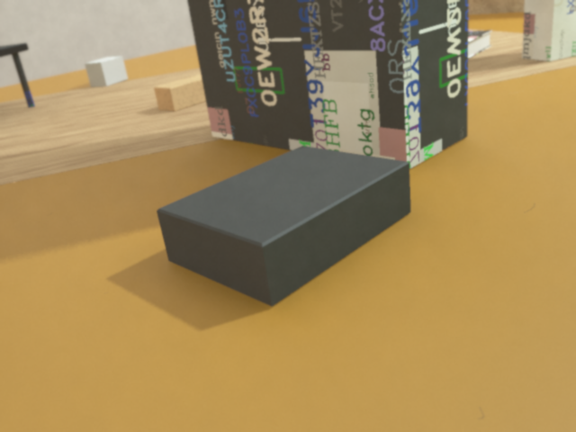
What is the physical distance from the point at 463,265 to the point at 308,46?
0.16 meters

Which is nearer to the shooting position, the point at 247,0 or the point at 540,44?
the point at 247,0

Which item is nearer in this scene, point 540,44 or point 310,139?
point 310,139

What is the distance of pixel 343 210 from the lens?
19.7cm

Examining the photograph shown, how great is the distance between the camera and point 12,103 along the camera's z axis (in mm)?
656

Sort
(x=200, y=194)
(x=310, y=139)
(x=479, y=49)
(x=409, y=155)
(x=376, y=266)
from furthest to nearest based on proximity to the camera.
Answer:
(x=479, y=49) → (x=310, y=139) → (x=409, y=155) → (x=200, y=194) → (x=376, y=266)

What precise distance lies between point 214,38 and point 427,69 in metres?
0.14

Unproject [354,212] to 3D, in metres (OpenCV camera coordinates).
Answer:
(0.025, -0.001, 0.203)

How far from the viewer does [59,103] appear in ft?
2.01

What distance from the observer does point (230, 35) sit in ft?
1.10

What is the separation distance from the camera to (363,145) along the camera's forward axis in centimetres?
29.3

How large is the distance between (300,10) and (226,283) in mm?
167

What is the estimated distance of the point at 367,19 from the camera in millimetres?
262

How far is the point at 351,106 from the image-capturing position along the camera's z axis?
289 mm

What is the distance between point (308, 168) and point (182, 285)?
0.07 meters

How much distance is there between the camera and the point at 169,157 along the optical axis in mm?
359

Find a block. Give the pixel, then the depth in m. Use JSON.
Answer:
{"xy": [106, 71], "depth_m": 0.680}

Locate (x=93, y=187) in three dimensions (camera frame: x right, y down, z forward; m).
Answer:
(-0.115, -0.017, 0.320)
